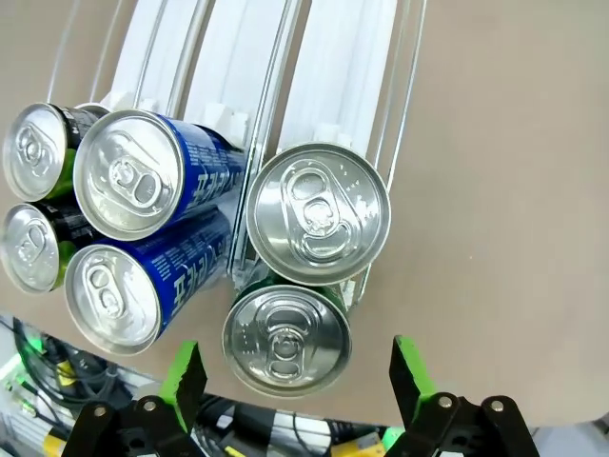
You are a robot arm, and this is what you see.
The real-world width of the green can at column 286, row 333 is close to 5.1 cm.
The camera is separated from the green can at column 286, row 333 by 12.9 cm.
